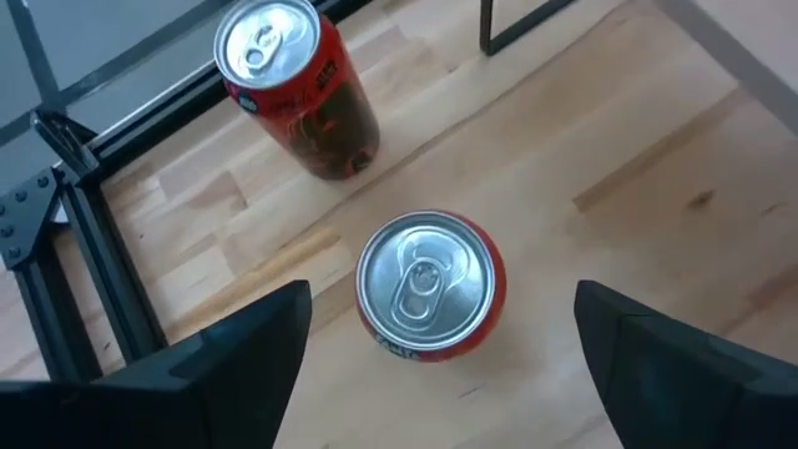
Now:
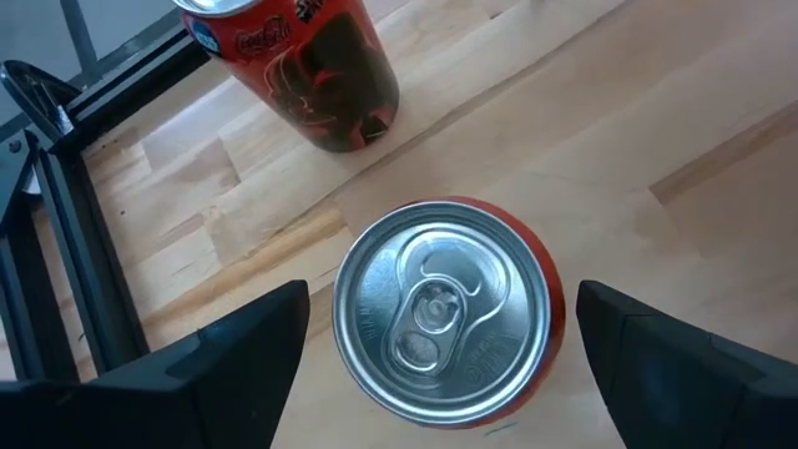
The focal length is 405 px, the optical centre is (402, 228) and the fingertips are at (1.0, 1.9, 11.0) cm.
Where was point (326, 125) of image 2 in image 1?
[326, 160]
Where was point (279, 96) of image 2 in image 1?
[296, 141]
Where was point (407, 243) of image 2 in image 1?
[403, 240]
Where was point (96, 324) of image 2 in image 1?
[128, 333]
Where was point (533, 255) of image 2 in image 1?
[484, 246]
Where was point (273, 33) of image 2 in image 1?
[298, 99]
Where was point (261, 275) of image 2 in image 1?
[269, 282]
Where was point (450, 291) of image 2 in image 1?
[433, 267]
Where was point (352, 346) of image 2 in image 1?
[370, 307]
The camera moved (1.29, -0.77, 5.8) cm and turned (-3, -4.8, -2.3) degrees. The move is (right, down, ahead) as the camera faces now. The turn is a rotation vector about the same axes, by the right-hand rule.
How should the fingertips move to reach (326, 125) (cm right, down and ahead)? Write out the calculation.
In image 1: (326, 160)
Lens distortion: small
Corrected for the turn = (326, 160) rotated by (3, 4.8, 2.3) degrees = (363, 137)
Shift in x = 363 - 326 = 37 px
Pixels from centre = 363 - 402 = -39 px
Depth = (focal length · move right - pixels from centre · move ahead) / shift = (405 · 1.29 - (-39) · 5.8) / 37 = (522.45 - (-226.2)) / 37 = 748.65 / 37 = 20.2 cm
Right of the camera = (x - centre x) · depth / focal length = (326 - 402) · 20.2 / 405 = -3.8 cm
Down from the camera = (y - centre y) · depth / focal length = (125 - 228) · 20.2 / 405 = -5.1 cm
Offset = (right, down, depth) - fingertips = (-3.8, -5.1, 20.2) - (1.0, 1.9, 11.0) = (-4.8, -7.0, 9.2) cm
Would closing now pinch that exact spot? no
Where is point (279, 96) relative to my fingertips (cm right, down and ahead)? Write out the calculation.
In image 1: (296, 141)
Lens distortion: small
Corrected for the turn = (296, 141) rotated by (3, 4.8, 2.3) degrees = (334, 117)
Shift in x = 334 - 279 = 55 px
Pixels from centre = 334 - 402 = -68 px
Depth = (focal length · move right - pixels from centre · move ahead) / shift = (405 · 1.29 - (-68) · 5.8) / 55 = (522.45 - (-394.4)) / 55 = 916.85 / 55 = 16.7 cm
Right of the camera = (x - centre x) · depth / focal length = (279 - 402) · 16.7 / 405 = -5.1 cm
Down from the camera = (y - centre y) · depth / focal length = (96 - 228) · 16.7 / 405 = -5.4 cm
Offset = (right, down, depth) - fingertips = (-5.1, -5.4, 16.7) - (1.0, 1.9, 11.0) = (-6.1, -7.3, 5.7) cm
Would closing now pinch that exact spot? no
